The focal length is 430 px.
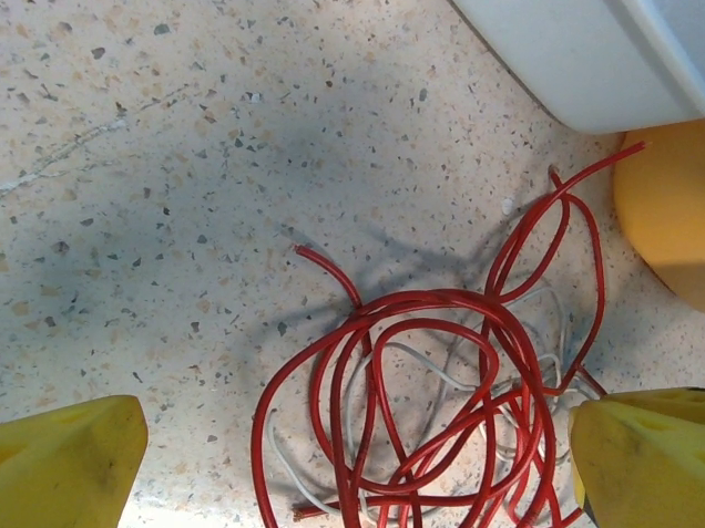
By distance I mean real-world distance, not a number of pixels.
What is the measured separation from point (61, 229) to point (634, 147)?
0.24 meters

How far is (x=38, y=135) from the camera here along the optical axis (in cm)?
10.9

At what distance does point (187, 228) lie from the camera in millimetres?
128

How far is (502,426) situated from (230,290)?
14.1cm

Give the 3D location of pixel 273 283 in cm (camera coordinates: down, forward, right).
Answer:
(0.7, 14.2, -2.6)

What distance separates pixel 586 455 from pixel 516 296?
111 mm

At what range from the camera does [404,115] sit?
0.17 m

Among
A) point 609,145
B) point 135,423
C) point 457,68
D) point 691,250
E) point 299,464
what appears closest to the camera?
point 135,423

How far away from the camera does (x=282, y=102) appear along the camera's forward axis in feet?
0.46

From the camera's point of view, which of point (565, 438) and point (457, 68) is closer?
point (457, 68)

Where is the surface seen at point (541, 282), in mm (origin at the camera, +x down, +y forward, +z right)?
(9, 208, 91)

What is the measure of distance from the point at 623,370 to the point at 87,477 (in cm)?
26.5

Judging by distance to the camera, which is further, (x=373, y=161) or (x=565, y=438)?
(x=565, y=438)

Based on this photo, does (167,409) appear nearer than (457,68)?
Yes

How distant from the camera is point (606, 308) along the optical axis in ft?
0.77

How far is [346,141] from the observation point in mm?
153

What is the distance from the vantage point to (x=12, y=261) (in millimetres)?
107

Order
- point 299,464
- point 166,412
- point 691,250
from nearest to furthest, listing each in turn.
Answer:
point 166,412, point 299,464, point 691,250

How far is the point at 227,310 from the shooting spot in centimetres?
13.4

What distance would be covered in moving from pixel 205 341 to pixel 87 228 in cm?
4.6

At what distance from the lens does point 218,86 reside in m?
0.13

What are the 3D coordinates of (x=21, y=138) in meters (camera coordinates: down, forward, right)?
(-0.032, 0.108, -0.084)
